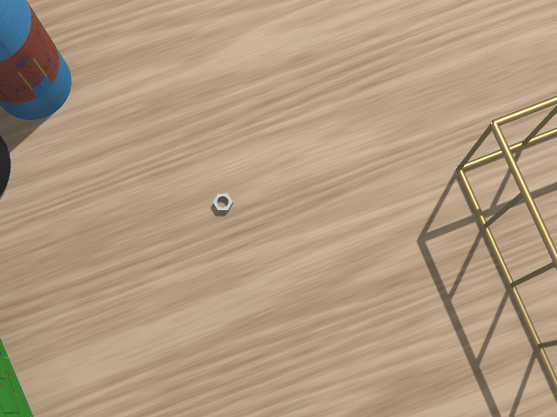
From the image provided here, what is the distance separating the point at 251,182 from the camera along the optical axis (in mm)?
678

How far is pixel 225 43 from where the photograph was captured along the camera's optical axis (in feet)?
2.301

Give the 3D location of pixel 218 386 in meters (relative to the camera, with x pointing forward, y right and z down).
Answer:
(0.646, -0.043, 0.128)

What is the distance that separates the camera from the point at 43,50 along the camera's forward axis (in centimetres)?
61.5

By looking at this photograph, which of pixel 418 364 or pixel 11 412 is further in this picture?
pixel 418 364

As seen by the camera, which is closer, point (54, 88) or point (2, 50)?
point (2, 50)

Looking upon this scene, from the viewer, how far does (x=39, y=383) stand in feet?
2.122

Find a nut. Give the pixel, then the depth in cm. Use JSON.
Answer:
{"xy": [218, 198], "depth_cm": 67.0}

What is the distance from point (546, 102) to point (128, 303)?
0.324m

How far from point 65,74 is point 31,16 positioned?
94mm

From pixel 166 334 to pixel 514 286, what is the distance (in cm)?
25.5

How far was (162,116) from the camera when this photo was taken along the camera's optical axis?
68.9cm

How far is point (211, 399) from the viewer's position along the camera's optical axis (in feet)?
2.114

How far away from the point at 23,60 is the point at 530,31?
0.384 m

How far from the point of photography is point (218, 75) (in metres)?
0.696

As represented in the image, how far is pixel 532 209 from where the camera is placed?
21.74 inches

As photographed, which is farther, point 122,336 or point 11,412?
point 122,336

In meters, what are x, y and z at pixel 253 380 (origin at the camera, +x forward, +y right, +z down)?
(0.647, -0.018, 0.124)
